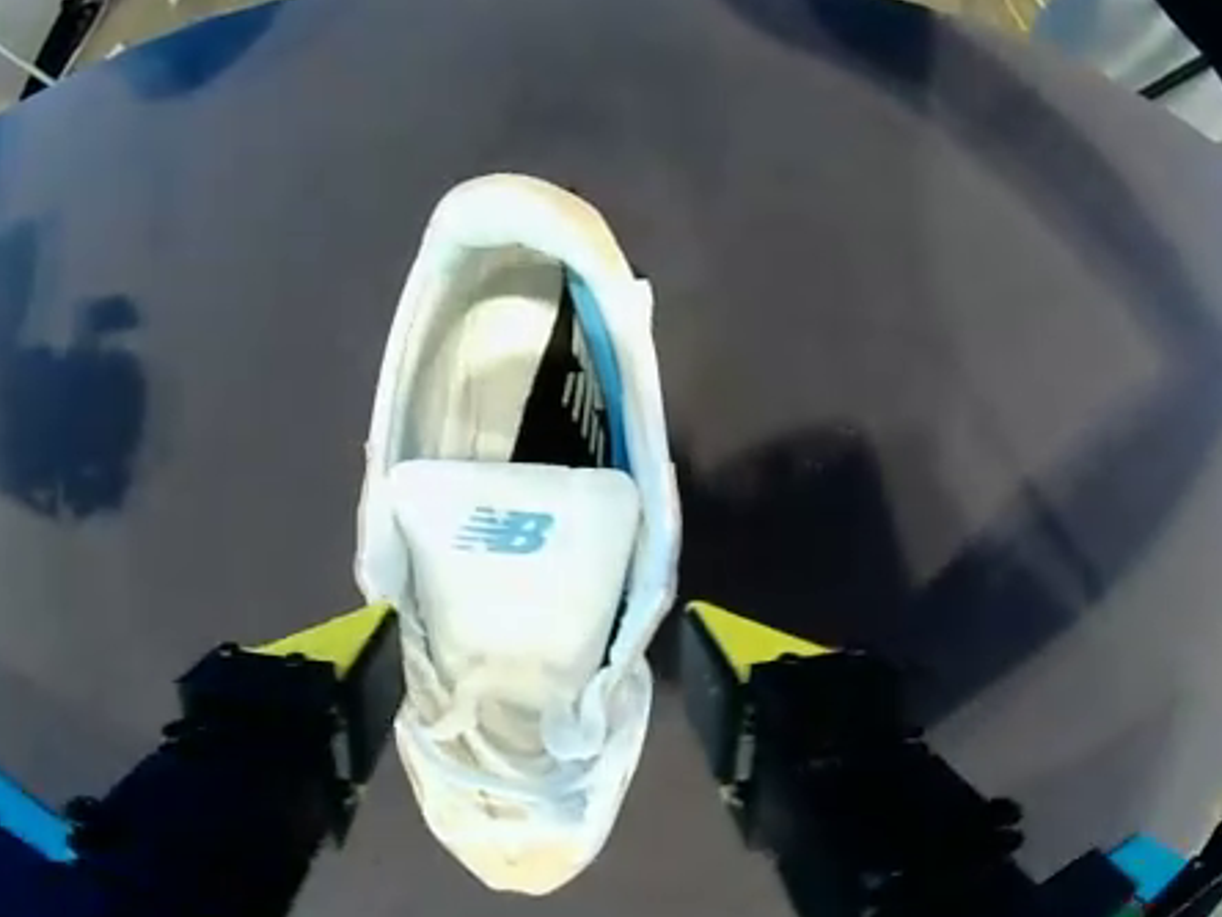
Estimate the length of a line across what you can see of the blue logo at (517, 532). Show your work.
Physical size ≈ 2.2 cm
Opposite edges: (464, 527), (546, 536)
Apparent size = sqrt((546 - 464)^2 + (536 - 527)^2) = 82 px
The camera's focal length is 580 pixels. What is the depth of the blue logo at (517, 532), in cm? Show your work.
Distance = focal length * physical size / apparent size = 580 * 2.2 / 82 = 15.6 cm
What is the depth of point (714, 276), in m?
0.258
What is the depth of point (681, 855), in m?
0.225
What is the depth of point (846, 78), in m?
0.264
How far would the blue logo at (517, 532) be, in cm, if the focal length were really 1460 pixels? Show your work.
Distance = focal length * physical size / apparent size = 1460 * 2.2 / 82 = 39.2 cm
